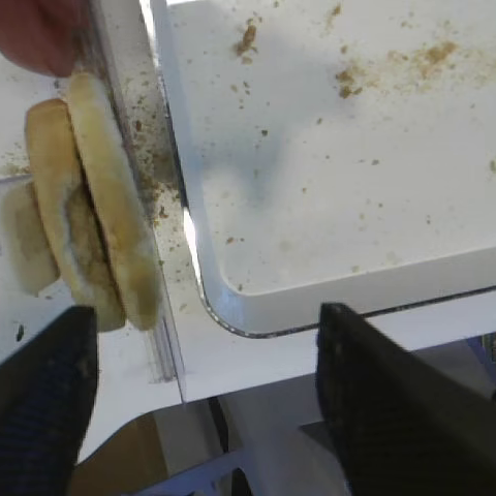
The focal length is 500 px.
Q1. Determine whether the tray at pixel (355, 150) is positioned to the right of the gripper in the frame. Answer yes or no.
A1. Yes

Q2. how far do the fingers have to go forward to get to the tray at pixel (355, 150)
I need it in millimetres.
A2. 133 millimetres

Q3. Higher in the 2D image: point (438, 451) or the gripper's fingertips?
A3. The gripper's fingertips

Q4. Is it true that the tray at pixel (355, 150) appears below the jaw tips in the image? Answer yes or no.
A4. No

